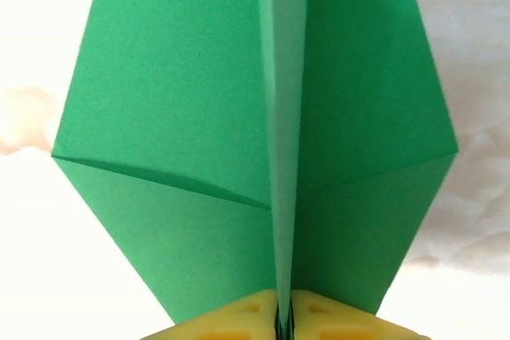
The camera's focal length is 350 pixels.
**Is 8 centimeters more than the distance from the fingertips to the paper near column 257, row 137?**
Yes.

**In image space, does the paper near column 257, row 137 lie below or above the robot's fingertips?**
Above.

